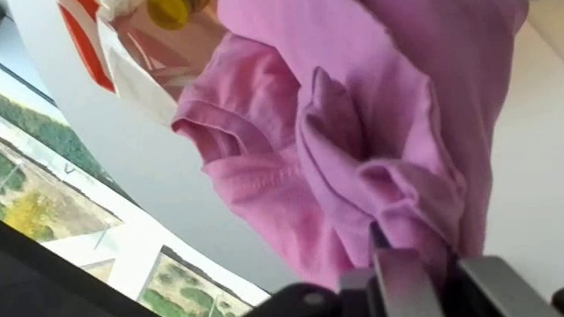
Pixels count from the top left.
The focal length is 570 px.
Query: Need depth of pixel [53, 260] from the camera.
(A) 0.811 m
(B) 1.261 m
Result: (B)
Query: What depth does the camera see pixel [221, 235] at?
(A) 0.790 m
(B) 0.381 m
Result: (A)
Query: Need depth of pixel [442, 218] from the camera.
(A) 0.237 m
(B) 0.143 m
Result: (B)
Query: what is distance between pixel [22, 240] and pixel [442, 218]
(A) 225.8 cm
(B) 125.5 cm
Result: (B)
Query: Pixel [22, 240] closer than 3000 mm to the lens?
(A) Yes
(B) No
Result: (A)
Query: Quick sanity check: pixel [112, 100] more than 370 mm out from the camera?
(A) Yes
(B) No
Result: (A)
